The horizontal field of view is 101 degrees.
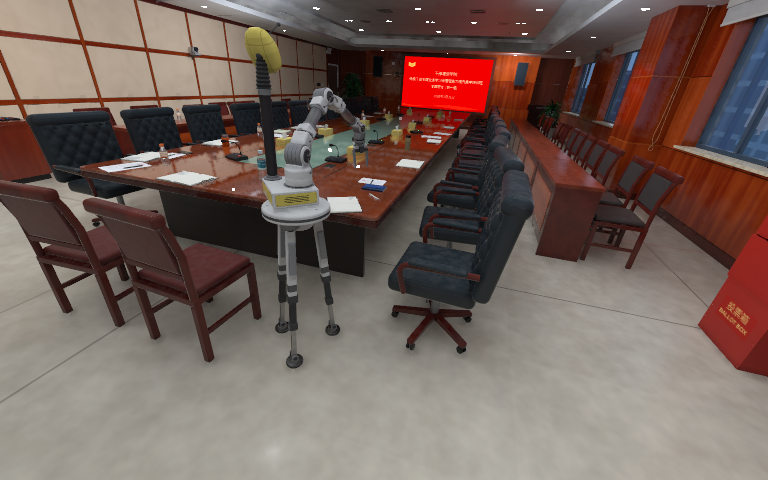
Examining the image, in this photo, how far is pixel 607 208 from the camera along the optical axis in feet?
10.608

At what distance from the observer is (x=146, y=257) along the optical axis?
158.6 centimetres

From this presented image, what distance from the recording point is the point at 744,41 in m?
3.778

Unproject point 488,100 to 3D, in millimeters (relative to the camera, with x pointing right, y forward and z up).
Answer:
(3949, 12017, 5272)

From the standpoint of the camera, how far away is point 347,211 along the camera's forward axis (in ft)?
6.415

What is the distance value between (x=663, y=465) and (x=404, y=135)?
457.5cm

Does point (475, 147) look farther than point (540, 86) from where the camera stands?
No

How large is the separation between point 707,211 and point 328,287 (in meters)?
4.428

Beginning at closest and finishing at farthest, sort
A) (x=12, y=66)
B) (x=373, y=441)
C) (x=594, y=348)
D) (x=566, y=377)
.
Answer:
(x=373, y=441)
(x=566, y=377)
(x=594, y=348)
(x=12, y=66)

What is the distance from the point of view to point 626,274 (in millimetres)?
3002

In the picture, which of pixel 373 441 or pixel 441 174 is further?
pixel 441 174

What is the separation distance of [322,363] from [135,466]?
888 millimetres

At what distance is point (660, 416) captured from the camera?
5.488ft

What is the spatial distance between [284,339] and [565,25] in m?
9.197

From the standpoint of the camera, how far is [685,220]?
3974 mm

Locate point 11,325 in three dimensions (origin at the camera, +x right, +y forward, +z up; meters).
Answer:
(-2.321, 1.981, -0.533)

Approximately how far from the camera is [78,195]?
3993 mm

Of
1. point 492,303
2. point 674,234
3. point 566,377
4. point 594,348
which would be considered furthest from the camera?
point 674,234

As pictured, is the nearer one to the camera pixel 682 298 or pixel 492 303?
pixel 492 303

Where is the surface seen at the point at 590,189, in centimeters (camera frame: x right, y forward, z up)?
(185.3, 285.4, 45.3)

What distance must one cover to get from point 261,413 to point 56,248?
163.7 cm

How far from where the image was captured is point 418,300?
245.3cm

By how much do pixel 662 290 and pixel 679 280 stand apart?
1.184 feet
